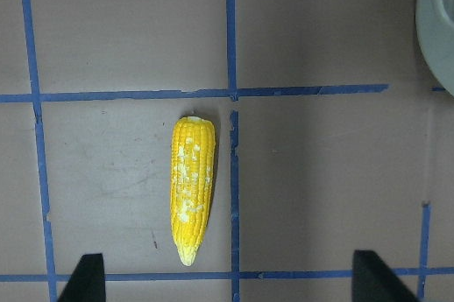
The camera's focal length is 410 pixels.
Determine the left-right offset of the corn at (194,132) from the fingertips. In cm, please.
1.2 cm left.
Estimate the vertical offset, in the gripper frame, from the end-effector axis to the corn. In cm, please.
0.9 cm up.
